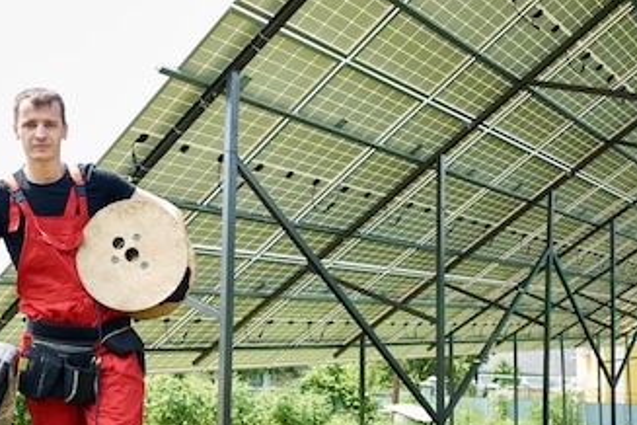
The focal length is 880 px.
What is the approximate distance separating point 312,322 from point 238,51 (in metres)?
6.86

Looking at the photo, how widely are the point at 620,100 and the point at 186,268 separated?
7965mm

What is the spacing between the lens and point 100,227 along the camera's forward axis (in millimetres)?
3856

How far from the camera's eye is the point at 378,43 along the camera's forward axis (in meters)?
7.28

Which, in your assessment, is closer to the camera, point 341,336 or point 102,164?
point 102,164

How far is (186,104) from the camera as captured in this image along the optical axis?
22.2 ft

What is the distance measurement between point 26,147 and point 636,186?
11.8m

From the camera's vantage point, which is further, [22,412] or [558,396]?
[558,396]

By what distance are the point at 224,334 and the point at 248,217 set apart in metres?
2.23

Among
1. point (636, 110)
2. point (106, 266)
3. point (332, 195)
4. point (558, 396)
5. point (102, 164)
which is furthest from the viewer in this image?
point (558, 396)

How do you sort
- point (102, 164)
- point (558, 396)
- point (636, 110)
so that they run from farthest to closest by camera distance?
point (558, 396), point (636, 110), point (102, 164)

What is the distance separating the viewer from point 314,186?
8.50m

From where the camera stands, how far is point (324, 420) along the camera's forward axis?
77.9 feet

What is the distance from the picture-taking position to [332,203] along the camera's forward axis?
902 cm

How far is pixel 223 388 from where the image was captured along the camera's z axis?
244 inches

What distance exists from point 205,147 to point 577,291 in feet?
43.6

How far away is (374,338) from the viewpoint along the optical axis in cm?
787

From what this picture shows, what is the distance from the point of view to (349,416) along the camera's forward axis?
25064 millimetres

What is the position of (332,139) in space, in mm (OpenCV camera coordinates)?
(115, -656, 8050)

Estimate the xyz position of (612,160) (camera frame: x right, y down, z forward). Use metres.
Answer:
(3.94, -0.68, 12.38)

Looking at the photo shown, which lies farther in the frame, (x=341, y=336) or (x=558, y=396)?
(x=558, y=396)

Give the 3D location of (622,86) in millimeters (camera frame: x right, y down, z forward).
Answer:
(3368, -1392, 10291)

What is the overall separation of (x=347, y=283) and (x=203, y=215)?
10.1ft
